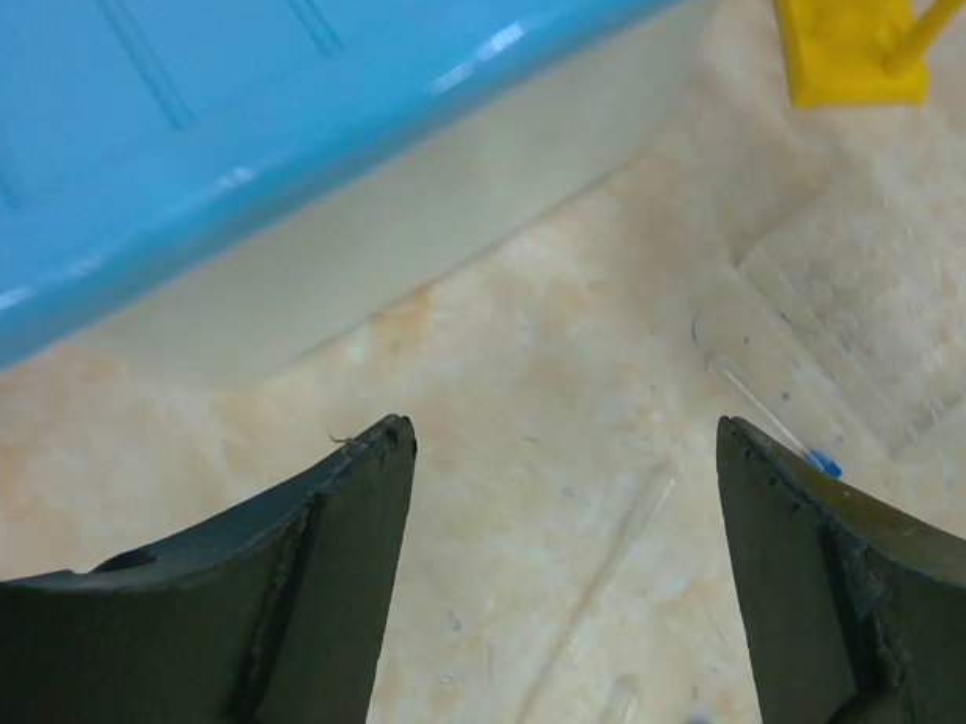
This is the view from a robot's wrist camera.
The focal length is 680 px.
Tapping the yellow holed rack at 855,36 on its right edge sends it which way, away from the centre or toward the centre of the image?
Toward the centre.
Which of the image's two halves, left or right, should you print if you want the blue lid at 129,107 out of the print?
Right.
